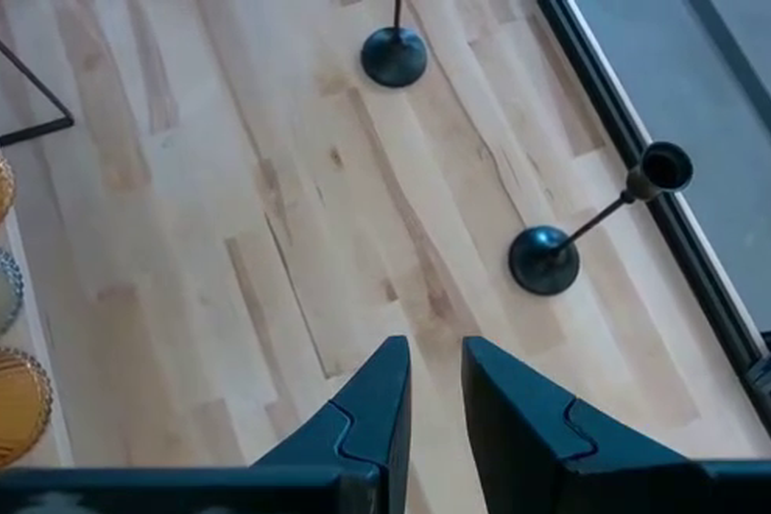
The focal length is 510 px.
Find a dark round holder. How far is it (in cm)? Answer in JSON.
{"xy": [544, 264], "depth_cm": 47.3}
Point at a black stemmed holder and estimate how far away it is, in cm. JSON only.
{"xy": [394, 52], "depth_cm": 51.5}
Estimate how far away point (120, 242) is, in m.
0.466
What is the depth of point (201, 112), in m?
0.503
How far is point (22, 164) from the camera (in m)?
0.477
